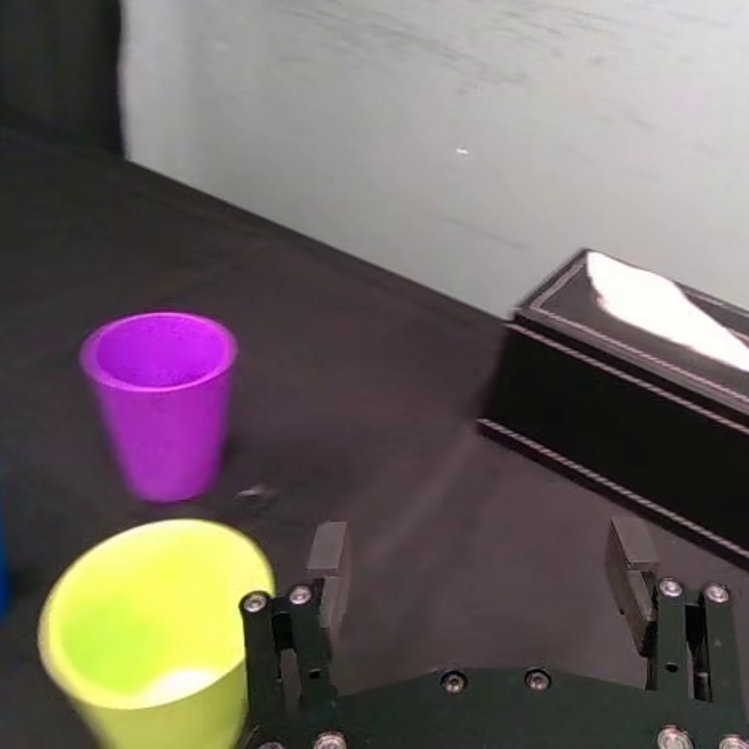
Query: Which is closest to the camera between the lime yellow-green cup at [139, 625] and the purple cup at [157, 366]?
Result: the lime yellow-green cup
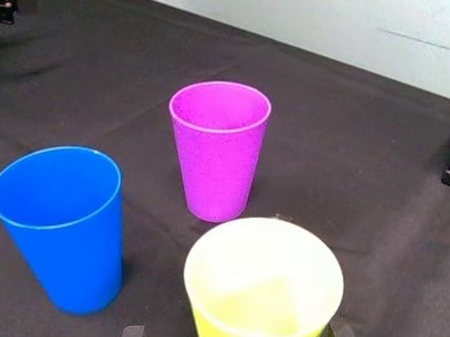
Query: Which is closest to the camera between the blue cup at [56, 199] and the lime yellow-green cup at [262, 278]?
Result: the lime yellow-green cup
